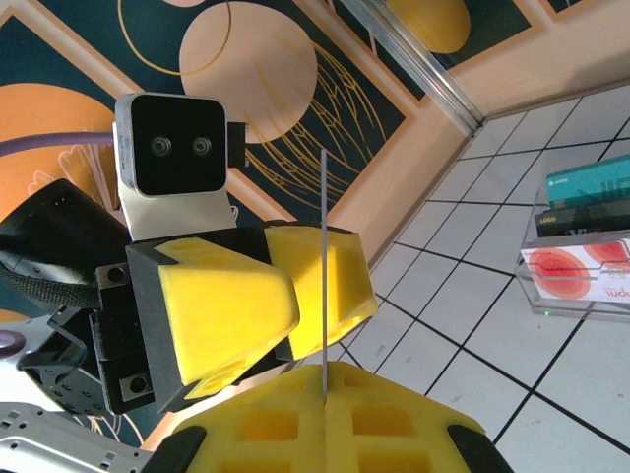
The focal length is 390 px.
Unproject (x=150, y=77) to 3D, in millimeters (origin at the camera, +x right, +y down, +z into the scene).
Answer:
(-289, -286, 676)

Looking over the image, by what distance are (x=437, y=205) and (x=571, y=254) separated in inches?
14.29

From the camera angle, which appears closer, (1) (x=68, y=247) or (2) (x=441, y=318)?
(1) (x=68, y=247)

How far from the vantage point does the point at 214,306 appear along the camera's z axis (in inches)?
3.96

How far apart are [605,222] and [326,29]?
612mm

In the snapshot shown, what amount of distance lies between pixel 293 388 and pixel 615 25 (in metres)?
0.63

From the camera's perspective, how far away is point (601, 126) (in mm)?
480

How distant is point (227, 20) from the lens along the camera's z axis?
27.38 inches

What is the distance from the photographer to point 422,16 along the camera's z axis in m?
0.70

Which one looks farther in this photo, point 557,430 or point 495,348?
point 495,348

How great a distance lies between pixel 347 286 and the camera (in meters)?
0.12

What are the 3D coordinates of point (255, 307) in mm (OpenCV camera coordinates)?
(-15, 18, 102)

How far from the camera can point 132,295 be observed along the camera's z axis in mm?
162

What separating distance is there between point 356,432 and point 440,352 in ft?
1.35

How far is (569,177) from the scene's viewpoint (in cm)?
35.9

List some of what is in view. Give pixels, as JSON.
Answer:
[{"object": "credit card", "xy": [324, 227]}]

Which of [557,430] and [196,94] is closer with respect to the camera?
[557,430]

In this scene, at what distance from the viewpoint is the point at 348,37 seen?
753 mm
